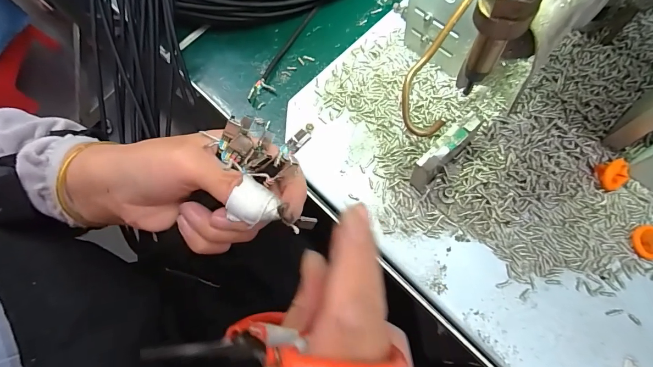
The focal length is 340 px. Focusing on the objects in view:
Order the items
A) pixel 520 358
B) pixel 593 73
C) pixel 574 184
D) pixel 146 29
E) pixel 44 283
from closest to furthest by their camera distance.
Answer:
pixel 44 283, pixel 520 358, pixel 574 184, pixel 593 73, pixel 146 29

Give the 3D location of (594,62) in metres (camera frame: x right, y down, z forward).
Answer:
(0.198, -0.089, 0.254)

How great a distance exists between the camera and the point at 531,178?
0.750 feet

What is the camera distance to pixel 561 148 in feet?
0.765

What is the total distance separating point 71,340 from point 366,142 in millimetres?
207

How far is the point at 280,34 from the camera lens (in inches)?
12.52

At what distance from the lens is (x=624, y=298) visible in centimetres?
20.4

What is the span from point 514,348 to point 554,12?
0.178 metres

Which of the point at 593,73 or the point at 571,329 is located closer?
the point at 571,329

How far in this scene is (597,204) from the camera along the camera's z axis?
222 mm

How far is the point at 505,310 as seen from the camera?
0.209 metres

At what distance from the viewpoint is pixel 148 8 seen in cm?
29.9

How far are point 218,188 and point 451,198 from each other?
0.490ft

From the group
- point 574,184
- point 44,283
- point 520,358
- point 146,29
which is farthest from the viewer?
point 146,29

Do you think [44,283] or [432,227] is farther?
[432,227]

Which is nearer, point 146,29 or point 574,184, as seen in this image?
point 574,184

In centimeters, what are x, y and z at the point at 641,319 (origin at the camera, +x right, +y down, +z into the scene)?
(18.2, 7.9, 19.9)

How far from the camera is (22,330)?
5.93 inches

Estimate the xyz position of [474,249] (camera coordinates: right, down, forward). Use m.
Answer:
(0.096, 0.043, 0.223)

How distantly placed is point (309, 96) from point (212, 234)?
0.136 metres

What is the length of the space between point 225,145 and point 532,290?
0.203m

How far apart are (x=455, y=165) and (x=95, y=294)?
0.762ft

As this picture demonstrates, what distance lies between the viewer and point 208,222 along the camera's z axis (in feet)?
0.632
